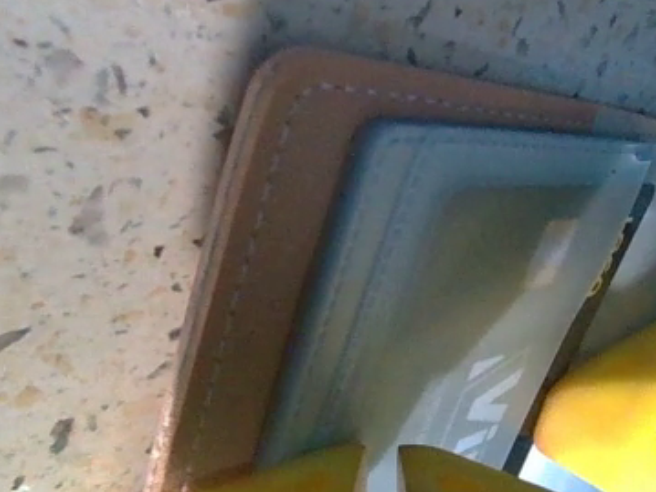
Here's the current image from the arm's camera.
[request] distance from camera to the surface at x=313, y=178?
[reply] 6.9 cm.
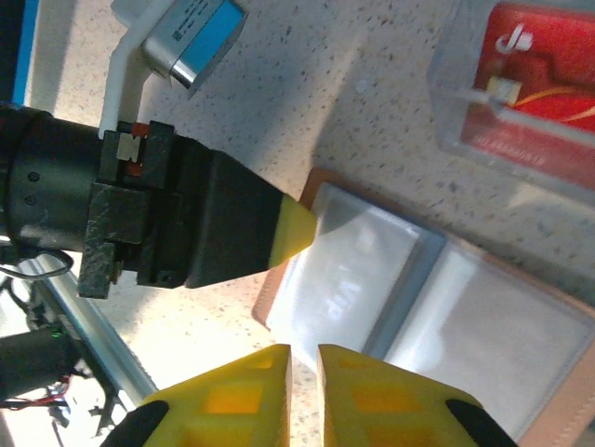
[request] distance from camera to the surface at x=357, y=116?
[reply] 19.4 cm.
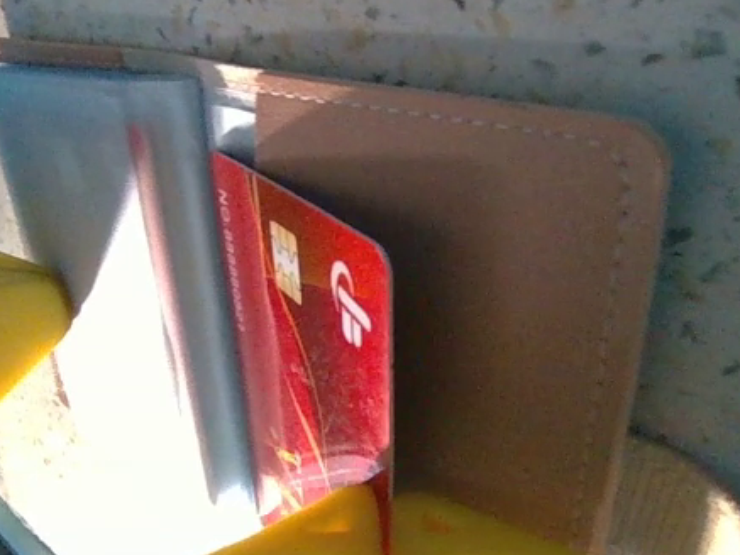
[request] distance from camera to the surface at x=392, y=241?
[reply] 9.0 cm.
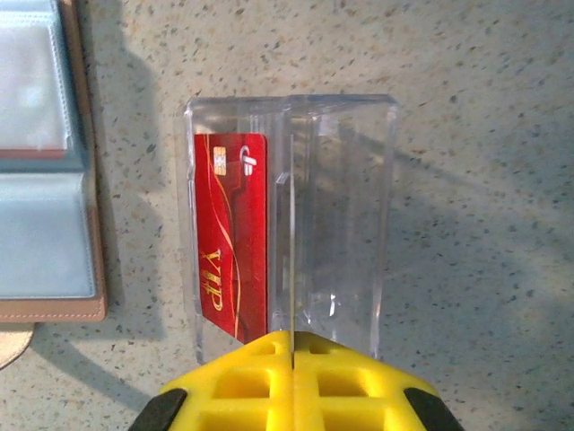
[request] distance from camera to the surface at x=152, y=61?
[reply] 15.7 cm.
